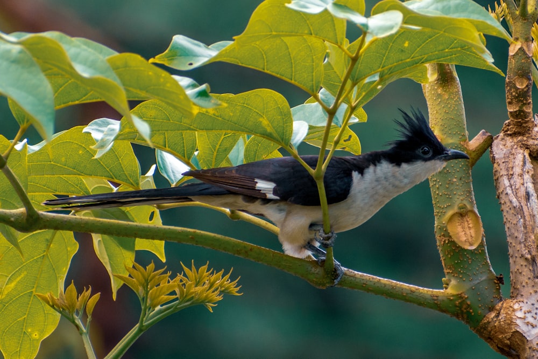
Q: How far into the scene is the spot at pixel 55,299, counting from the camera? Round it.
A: 50 cm
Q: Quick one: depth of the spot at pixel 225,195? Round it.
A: 61 cm
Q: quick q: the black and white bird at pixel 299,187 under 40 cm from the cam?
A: no
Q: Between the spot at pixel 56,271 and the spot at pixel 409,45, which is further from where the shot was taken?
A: the spot at pixel 56,271
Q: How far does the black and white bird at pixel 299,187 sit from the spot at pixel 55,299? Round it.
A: 22 cm
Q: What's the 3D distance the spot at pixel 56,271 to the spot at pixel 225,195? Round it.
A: 13 cm
